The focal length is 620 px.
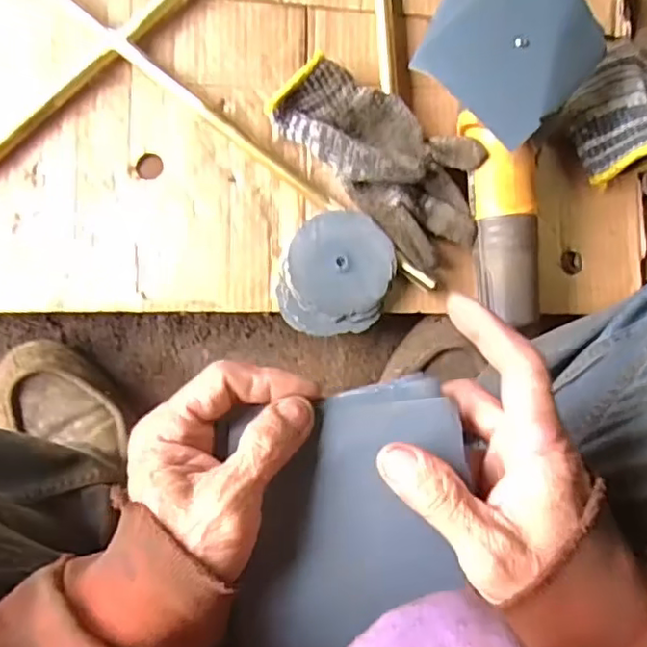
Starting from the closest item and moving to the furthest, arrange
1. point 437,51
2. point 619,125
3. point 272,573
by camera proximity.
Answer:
1. point 272,573
2. point 437,51
3. point 619,125

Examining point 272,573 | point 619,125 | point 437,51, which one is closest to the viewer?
point 272,573

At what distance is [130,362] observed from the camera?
605 mm

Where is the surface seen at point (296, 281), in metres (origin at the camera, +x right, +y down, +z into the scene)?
(-0.025, -0.038, 0.568)

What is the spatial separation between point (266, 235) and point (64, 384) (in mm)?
224

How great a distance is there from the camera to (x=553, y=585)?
0.25 meters

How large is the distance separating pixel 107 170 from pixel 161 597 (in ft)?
1.36

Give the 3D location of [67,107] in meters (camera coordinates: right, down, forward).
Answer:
(-0.232, -0.196, 0.563)

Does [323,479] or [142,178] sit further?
[142,178]

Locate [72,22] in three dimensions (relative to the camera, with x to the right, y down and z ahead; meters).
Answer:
(-0.228, -0.273, 0.564)

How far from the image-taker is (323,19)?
591 mm

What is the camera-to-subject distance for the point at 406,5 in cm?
59.7

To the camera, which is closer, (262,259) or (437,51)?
(437,51)

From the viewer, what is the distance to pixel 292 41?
58.8 cm

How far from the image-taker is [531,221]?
0.55m

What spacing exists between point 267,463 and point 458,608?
0.11m

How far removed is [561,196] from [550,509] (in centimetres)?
42.0

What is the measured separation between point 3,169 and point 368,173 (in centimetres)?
32.8

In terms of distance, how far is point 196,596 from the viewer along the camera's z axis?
0.27 metres

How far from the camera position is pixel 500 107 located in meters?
0.52

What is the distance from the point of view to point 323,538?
30.4 cm

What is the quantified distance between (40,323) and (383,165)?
1.163 feet

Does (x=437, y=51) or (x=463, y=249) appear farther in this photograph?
(x=463, y=249)
